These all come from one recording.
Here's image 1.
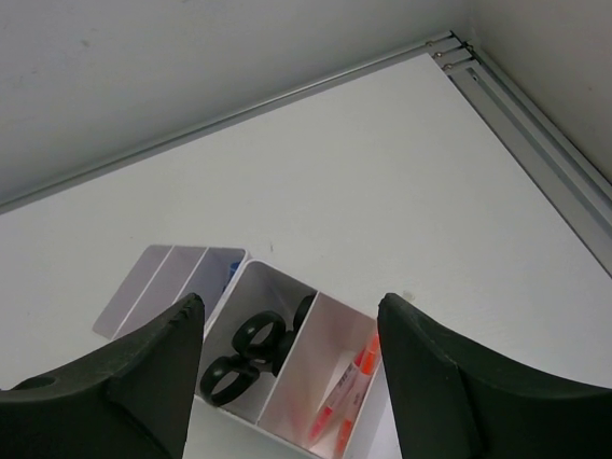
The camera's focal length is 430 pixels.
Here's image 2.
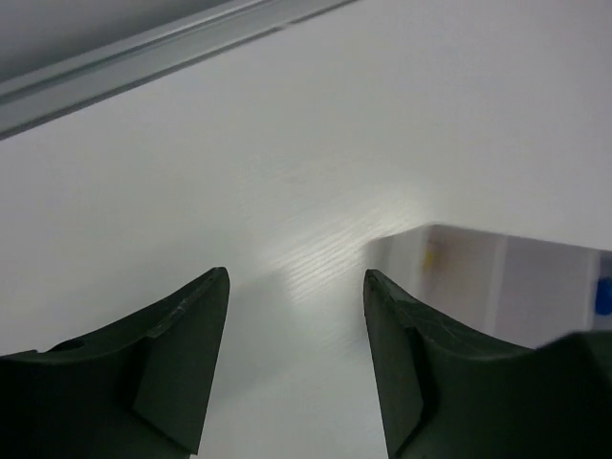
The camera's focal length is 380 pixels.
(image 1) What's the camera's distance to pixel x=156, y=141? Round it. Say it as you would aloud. sixty-two centimetres
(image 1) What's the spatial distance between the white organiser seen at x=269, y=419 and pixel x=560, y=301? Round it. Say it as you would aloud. twenty-six centimetres
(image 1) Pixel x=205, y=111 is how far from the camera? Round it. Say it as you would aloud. sixty-three centimetres
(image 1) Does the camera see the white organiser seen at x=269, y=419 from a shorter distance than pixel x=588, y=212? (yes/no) yes
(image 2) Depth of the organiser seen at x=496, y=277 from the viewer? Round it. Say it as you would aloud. twenty-four centimetres
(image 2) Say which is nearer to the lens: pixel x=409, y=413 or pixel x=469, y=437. pixel x=469, y=437
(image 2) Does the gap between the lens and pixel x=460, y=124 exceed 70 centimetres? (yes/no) no
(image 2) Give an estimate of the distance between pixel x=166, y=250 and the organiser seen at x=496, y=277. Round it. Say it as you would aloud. twenty-four centimetres
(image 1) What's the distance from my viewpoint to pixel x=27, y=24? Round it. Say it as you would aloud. forty-nine centimetres
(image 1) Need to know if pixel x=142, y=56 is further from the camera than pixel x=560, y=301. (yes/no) yes
